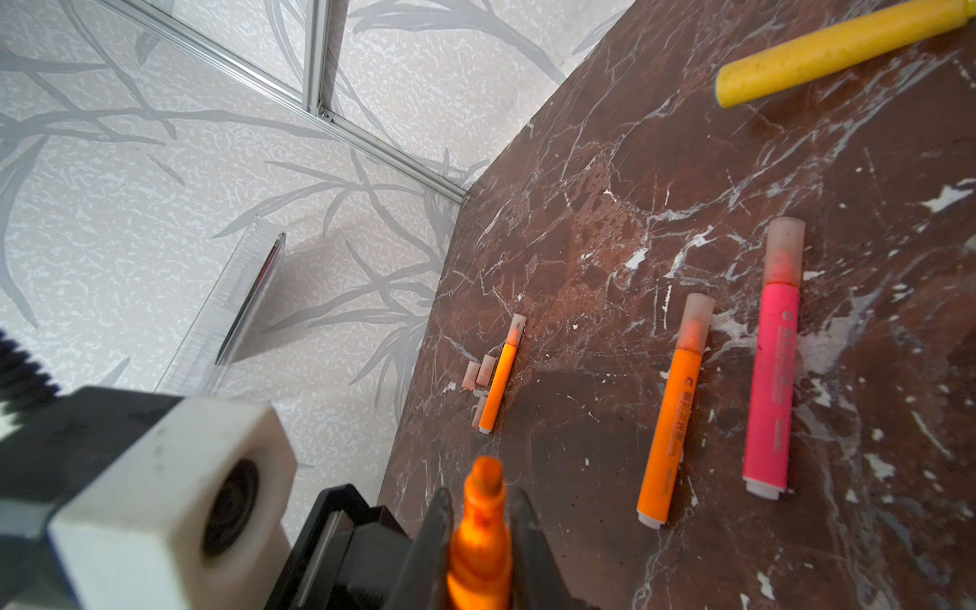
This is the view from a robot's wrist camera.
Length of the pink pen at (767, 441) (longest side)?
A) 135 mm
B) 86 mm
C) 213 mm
A) 135 mm
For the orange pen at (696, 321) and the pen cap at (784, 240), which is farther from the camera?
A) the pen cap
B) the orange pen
B) the orange pen
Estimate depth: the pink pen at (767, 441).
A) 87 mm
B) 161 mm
B) 161 mm
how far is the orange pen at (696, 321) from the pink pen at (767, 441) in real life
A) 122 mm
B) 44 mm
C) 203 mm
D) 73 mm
D) 73 mm
